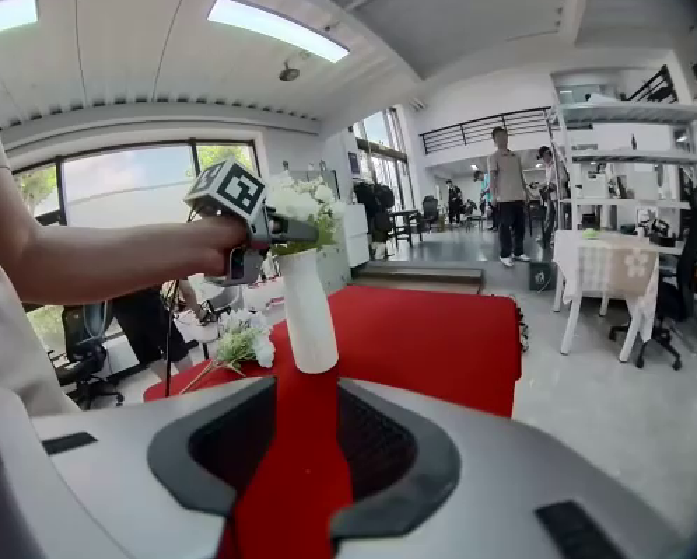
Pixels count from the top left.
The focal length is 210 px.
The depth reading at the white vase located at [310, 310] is 366 millimeters.
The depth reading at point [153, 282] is 181 millimeters.
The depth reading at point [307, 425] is 277 millimeters.
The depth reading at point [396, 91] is 2374 millimeters.
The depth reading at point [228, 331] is 435 millimeters.
